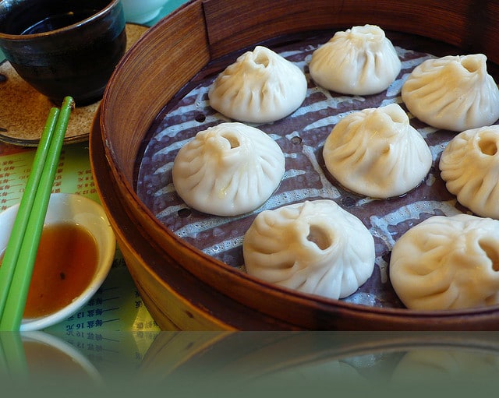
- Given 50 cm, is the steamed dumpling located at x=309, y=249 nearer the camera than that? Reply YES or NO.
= YES
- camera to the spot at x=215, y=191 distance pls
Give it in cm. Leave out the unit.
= 32.7
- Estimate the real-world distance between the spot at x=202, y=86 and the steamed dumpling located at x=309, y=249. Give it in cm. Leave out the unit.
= 14.1
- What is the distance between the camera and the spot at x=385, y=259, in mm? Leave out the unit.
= 314
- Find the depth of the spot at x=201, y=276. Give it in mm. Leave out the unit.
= 271
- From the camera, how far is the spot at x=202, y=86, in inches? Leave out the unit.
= 15.4
